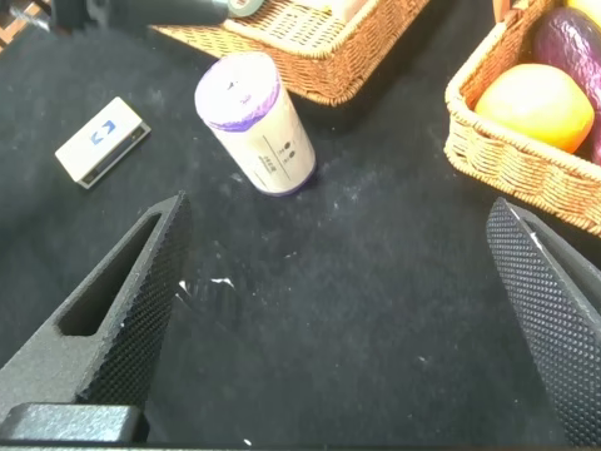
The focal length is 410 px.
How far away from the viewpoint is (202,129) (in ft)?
1.445

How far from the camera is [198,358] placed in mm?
332

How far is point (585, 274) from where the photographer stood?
3.32 inches

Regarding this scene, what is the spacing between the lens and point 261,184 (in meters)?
0.358

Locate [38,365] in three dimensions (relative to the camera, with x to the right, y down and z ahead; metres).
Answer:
(-0.048, 0.025, 0.074)

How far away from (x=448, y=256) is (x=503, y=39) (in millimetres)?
167

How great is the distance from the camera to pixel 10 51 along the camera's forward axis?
0.634 m

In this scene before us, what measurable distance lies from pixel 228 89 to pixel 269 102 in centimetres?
3.2

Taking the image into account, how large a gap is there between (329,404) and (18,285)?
13.80 inches

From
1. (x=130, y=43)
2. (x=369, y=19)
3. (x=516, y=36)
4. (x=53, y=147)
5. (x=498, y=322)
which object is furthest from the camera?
(x=130, y=43)

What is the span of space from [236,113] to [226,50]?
0.697 feet

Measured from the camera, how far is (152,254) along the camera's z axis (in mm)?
99

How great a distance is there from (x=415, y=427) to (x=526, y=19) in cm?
31.1

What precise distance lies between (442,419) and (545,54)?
28.0cm

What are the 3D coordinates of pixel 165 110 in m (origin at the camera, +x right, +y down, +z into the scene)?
(-0.154, -0.131, 0.471)

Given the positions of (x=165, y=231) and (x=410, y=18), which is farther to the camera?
(x=410, y=18)

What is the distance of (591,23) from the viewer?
0.299 metres

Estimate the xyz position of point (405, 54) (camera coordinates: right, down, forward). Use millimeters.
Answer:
(104, -169, 400)

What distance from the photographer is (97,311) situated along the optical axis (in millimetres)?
89

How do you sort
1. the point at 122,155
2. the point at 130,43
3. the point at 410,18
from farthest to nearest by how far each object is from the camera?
1. the point at 130,43
2. the point at 122,155
3. the point at 410,18

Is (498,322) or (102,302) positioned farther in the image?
(498,322)

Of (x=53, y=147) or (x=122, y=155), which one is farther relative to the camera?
(x=53, y=147)

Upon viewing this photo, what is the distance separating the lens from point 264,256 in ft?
1.156
